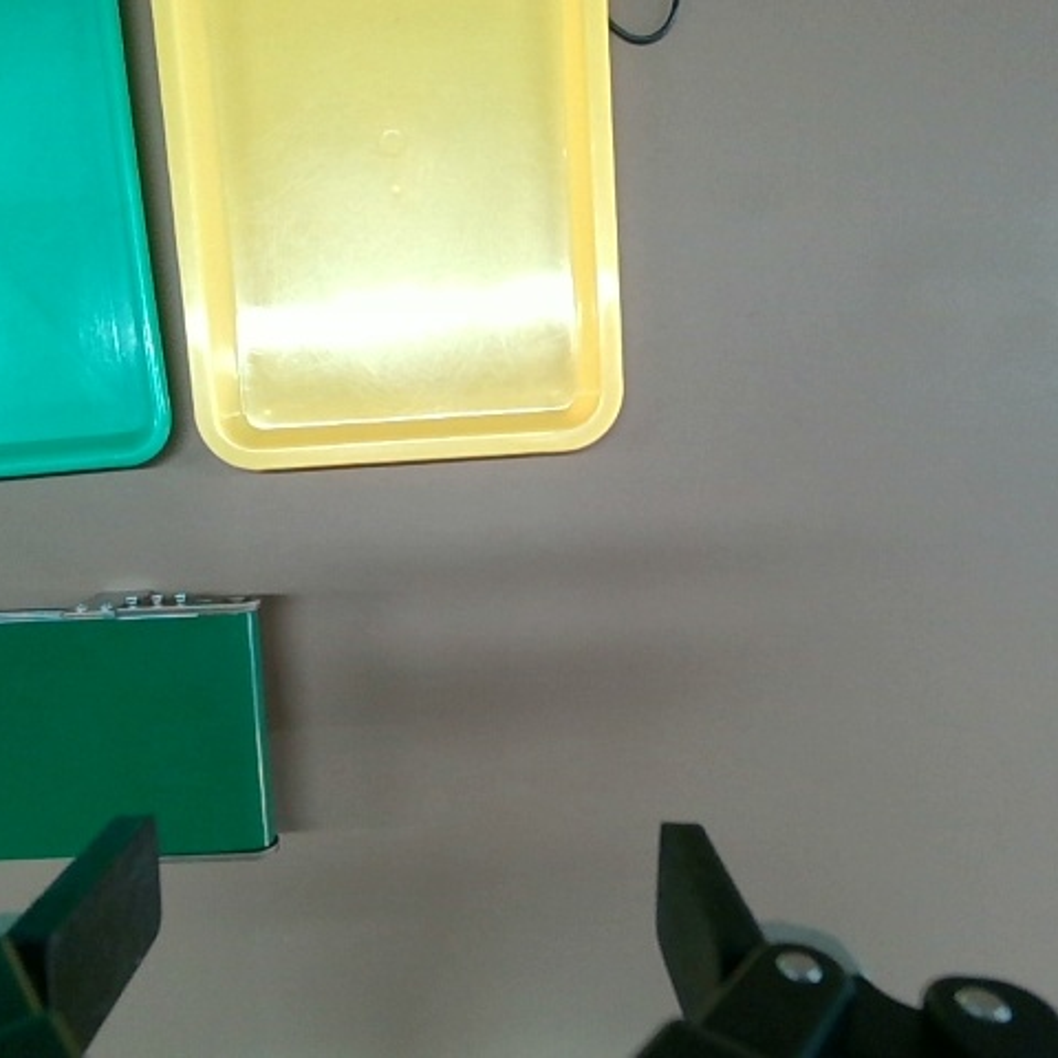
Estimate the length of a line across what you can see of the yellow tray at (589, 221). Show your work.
True size ~ 26.6 cm
Edge pixels: (174, 237), (615, 219)
Apparent size = sqrt((615 - 174)**2 + (237 - 219)**2) = 441 px
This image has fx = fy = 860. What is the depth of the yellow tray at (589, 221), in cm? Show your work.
Distance from the camera = focal length * true size / apparent size = 860 * 26.6 / 441 = 51.9 cm
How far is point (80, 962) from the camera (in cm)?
12.0
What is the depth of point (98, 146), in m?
0.526
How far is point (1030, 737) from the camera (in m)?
0.585
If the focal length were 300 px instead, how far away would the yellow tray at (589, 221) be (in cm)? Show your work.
Distance from the camera = focal length * true size / apparent size = 300 * 26.6 / 441 = 18.1 cm
